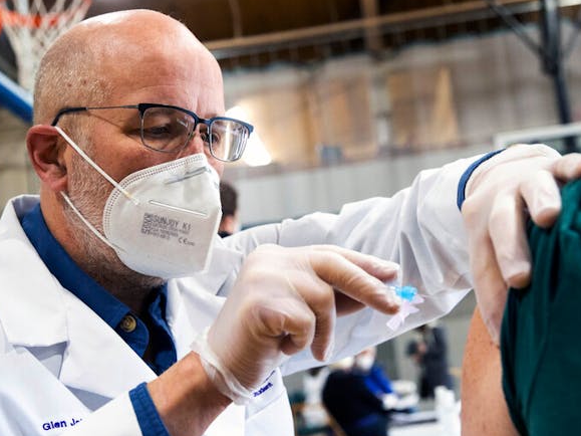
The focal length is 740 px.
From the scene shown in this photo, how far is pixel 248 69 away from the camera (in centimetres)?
918

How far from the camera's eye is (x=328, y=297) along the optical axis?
2.84 feet

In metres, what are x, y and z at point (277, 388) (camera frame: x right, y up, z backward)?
(-0.03, -0.35, -1.53)

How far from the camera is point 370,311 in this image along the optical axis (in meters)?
1.60

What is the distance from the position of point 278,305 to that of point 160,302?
0.73 metres

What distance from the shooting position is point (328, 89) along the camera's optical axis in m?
8.88

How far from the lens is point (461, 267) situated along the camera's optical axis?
1.49 metres

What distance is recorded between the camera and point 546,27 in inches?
315

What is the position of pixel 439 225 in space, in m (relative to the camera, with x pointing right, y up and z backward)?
(0.29, -0.01, -1.44)

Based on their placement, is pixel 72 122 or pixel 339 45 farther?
pixel 339 45

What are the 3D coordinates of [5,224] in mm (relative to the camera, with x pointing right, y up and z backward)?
(-579, -13, -1510)

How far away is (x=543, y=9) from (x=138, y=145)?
748 centimetres

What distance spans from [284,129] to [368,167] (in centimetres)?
115

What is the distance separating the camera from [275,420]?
149 centimetres

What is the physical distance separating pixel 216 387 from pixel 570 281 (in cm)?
49

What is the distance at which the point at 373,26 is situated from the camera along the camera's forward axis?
8.84 m

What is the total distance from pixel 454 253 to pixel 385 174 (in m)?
7.04

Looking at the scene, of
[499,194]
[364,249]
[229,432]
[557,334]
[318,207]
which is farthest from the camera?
[318,207]

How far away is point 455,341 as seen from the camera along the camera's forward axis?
27.8 ft

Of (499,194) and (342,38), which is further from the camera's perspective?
(342,38)

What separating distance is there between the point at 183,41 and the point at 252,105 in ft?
24.7

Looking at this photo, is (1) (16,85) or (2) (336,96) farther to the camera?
(2) (336,96)

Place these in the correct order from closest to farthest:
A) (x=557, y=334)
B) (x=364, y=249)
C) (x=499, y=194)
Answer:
(x=557, y=334)
(x=499, y=194)
(x=364, y=249)
